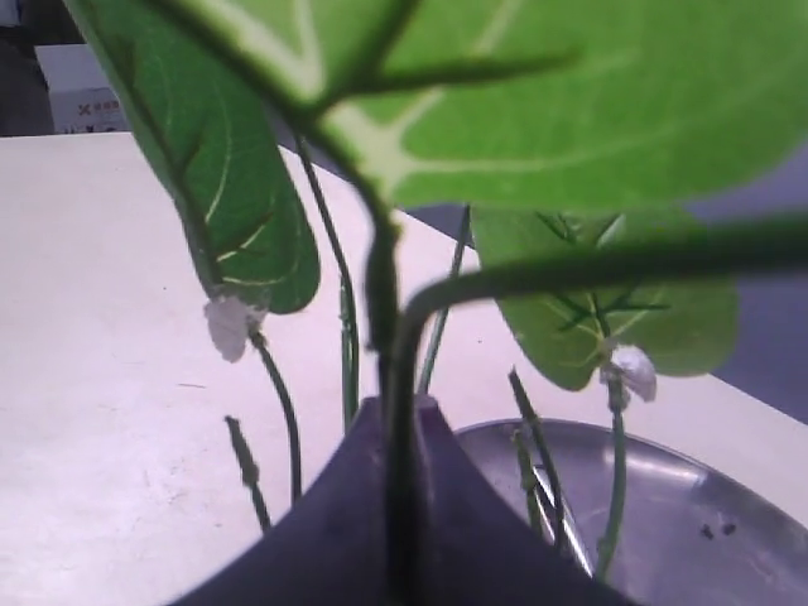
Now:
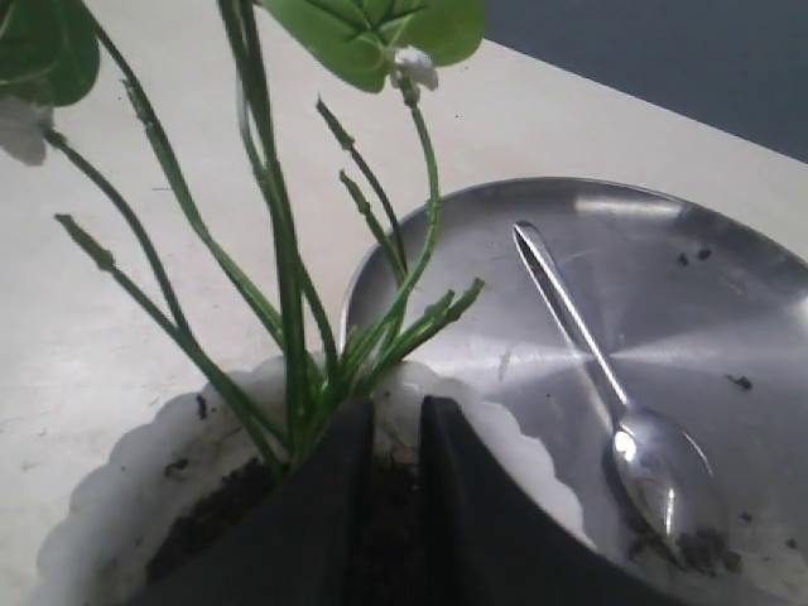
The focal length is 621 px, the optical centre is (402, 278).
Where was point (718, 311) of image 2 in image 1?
[744, 598]
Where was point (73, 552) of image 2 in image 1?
out of view
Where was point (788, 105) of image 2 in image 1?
out of view
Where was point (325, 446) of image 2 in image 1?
on the gripper
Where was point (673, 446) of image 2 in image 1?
out of view
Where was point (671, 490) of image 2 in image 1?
out of view
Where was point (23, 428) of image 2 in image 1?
out of view
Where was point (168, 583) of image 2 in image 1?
on the gripper
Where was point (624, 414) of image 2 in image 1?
out of view
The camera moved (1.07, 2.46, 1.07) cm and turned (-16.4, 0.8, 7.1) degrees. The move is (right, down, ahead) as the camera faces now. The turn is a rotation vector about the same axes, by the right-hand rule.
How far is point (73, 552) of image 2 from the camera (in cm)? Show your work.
In image 1: out of view, so can't triangulate
Estimated depth ≈ 13.4 cm
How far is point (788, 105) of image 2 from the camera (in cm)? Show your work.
In image 1: out of view, so can't triangulate
Estimated depth ≈ 45.4 cm
